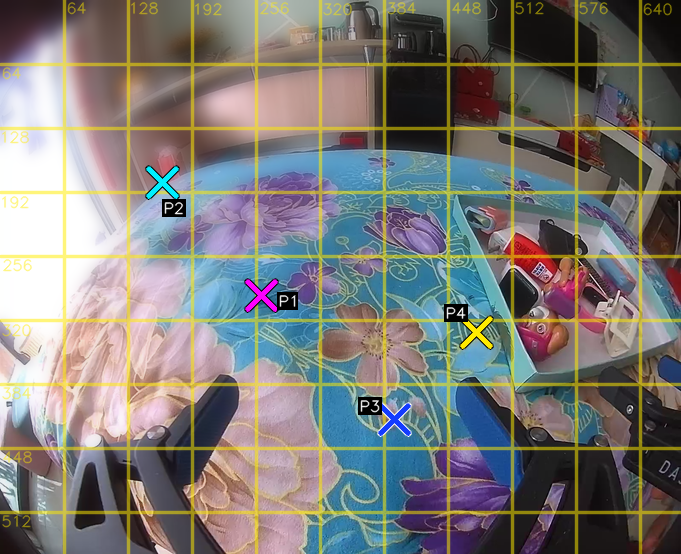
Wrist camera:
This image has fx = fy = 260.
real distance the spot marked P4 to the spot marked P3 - 9.4 centimeters
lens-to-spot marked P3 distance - 14.8 centimeters
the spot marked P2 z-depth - 111.7 centimeters
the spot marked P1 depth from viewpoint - 21.9 centimeters
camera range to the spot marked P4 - 18.5 centimeters
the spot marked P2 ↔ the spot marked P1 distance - 148.4 centimeters
